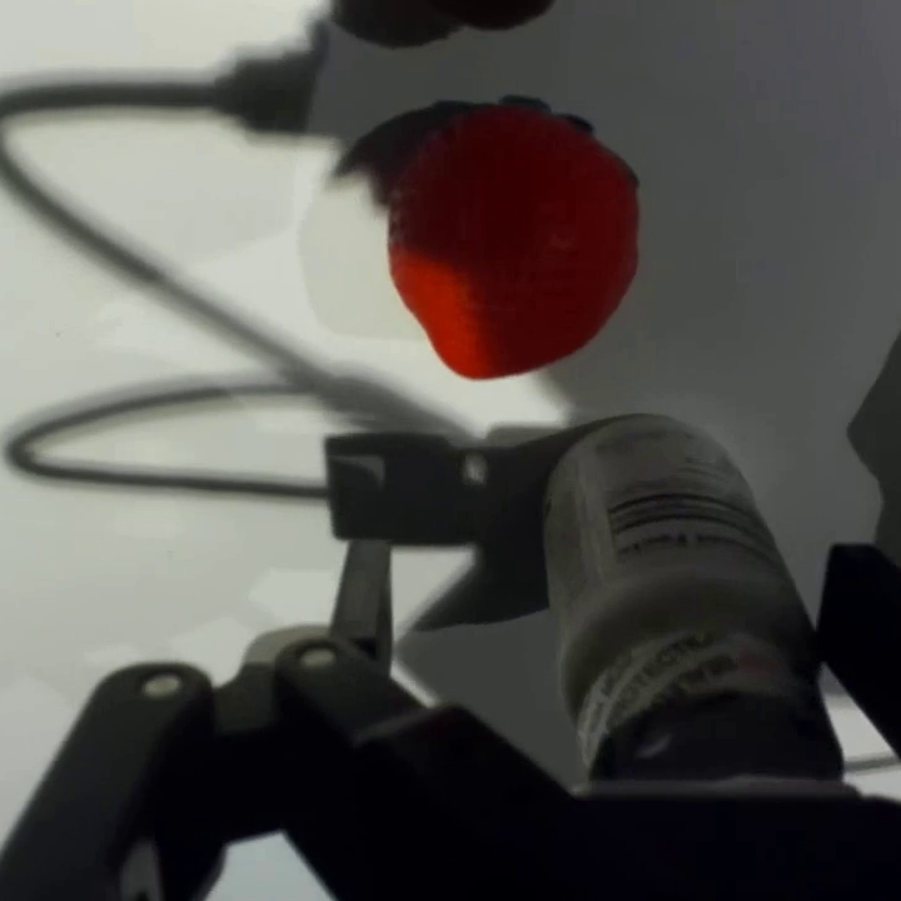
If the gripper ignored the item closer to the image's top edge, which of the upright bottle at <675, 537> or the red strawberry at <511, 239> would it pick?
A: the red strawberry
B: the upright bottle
B
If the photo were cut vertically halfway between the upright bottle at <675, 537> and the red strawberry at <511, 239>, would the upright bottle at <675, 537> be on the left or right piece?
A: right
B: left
A
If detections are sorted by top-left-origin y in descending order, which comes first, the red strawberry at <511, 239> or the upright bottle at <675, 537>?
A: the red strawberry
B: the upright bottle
B
